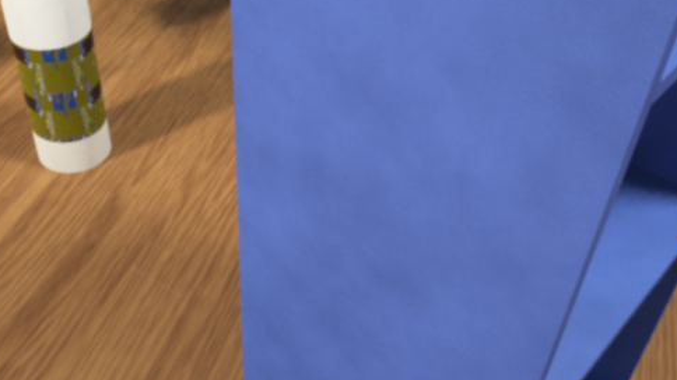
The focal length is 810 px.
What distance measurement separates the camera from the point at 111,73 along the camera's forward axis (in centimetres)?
95.4

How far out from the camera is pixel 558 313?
0.29m

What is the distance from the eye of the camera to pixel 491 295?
30.8 centimetres

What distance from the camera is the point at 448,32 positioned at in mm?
258

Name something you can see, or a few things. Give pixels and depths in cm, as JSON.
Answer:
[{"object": "bottle", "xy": [51, 35], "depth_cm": 71.2}]

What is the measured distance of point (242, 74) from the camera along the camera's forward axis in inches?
13.39

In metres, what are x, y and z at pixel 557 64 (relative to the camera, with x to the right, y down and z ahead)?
(0.063, -0.036, 0.239)

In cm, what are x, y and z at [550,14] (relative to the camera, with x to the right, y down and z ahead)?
(5.9, -4.9, 23.2)

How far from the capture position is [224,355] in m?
0.67

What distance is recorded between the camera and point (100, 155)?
0.83 m

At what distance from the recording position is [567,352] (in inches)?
16.72
